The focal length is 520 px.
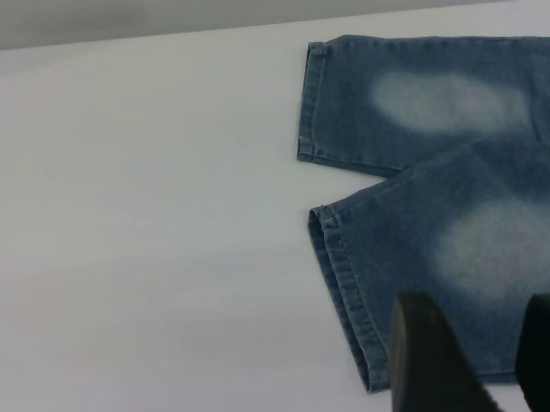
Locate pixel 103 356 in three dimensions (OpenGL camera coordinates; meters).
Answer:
(-0.151, -0.124, -0.453)

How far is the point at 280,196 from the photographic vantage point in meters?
0.55

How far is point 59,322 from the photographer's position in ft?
1.55

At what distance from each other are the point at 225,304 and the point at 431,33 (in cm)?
45.6

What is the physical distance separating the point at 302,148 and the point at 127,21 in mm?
358

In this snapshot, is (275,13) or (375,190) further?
(275,13)

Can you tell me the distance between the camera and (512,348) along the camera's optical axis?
115 millimetres

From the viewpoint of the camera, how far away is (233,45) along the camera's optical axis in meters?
0.69

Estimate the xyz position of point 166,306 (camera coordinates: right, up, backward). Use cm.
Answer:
(-10.4, -8.6, -47.8)

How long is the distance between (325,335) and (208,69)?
0.38 m

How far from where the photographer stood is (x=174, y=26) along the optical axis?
2.499 feet

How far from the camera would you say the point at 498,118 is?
1.946 ft

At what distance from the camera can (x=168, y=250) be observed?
51.4cm

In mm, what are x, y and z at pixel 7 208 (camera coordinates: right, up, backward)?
(-283, 4, -550)

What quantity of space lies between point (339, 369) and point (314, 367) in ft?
0.07

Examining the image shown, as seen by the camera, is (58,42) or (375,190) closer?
(375,190)

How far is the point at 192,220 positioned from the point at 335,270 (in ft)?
0.51

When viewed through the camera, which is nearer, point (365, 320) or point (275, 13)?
point (365, 320)

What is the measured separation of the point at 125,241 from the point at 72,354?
11.7cm

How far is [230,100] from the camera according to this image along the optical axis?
0.63 m

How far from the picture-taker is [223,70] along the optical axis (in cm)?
66.6
